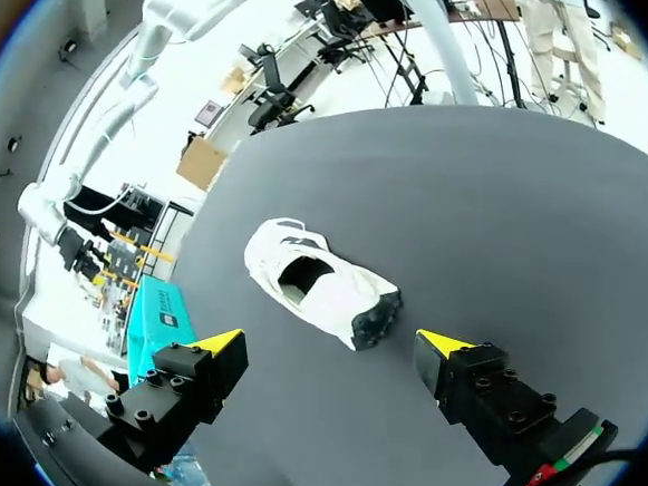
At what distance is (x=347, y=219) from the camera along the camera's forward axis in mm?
366

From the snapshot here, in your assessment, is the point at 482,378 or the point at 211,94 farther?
the point at 211,94

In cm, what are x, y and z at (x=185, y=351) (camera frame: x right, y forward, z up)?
(-5.3, 7.2, -4.1)

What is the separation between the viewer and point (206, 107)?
242.1cm

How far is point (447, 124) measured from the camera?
0.310 meters

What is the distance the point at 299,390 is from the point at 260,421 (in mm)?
117

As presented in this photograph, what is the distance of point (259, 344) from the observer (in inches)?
14.92

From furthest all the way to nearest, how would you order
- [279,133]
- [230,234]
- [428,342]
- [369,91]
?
[369,91] → [279,133] → [230,234] → [428,342]

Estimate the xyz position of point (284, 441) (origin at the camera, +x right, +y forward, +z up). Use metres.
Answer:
(-0.063, 0.261, -0.303)

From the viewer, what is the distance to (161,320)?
49.7 centimetres

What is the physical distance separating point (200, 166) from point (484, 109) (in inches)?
98.37

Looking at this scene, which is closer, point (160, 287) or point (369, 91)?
point (160, 287)

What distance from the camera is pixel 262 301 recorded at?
0.418 m

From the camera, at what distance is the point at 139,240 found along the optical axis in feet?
6.962

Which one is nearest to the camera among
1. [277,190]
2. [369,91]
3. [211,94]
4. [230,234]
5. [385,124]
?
[385,124]

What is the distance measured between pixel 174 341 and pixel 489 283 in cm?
63.1

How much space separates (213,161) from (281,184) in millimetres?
2097

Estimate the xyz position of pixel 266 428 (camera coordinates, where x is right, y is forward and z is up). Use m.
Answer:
(-0.099, 0.291, -0.305)

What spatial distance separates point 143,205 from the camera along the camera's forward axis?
6.805 ft

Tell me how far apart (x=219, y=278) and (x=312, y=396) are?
1.332 feet

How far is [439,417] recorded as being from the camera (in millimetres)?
172

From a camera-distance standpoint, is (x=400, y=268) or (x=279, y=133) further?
(x=279, y=133)

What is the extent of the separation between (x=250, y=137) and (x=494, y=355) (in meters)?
1.043
